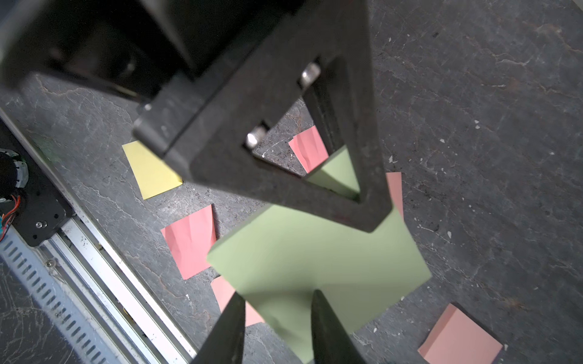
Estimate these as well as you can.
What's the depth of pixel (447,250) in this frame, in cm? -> Roughly 28.7 cm from the viewpoint.
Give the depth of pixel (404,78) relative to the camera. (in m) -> Its depth is about 0.292 m.
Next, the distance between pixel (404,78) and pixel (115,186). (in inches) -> About 17.3 in.
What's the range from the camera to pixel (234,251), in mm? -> Depth: 82 mm.
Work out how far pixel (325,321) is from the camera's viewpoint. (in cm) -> Looks like 7.3 cm.
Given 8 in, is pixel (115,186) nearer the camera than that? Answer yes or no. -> No
